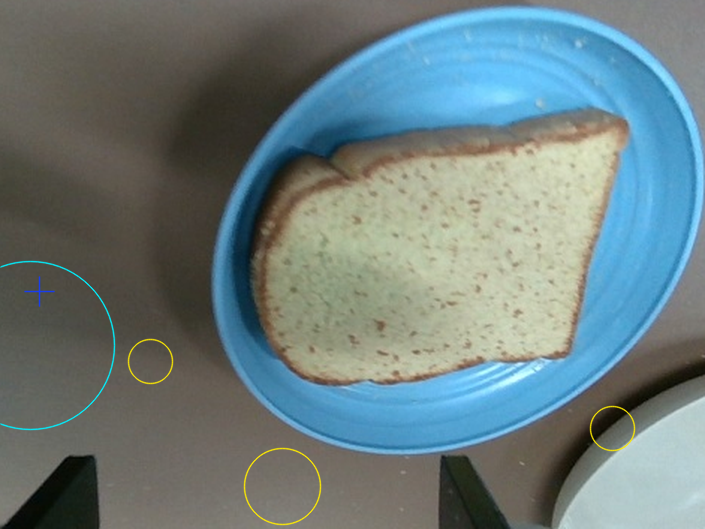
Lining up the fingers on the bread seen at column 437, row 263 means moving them 6.1 cm right and 5.1 cm up.
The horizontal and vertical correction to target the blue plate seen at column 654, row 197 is 15.5 cm right and 7.6 cm up.
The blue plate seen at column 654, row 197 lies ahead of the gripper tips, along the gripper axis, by 8.3 cm.
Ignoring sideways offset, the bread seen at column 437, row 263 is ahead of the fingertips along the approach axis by 6.6 cm.
